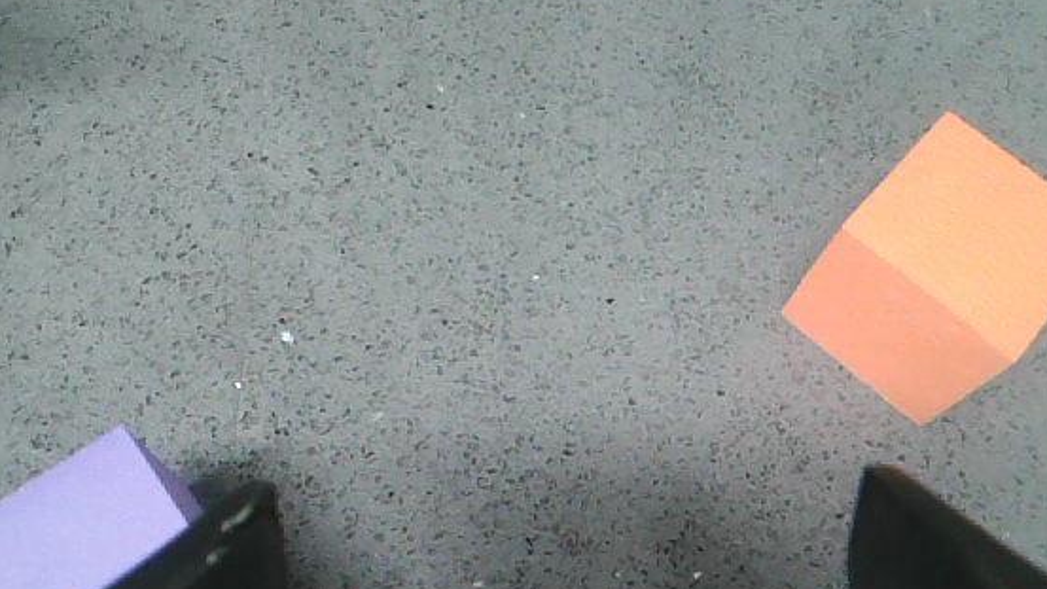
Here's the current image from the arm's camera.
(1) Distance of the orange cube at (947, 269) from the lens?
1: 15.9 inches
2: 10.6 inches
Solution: 2
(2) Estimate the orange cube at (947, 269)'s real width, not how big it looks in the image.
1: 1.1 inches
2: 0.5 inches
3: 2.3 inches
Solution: 3
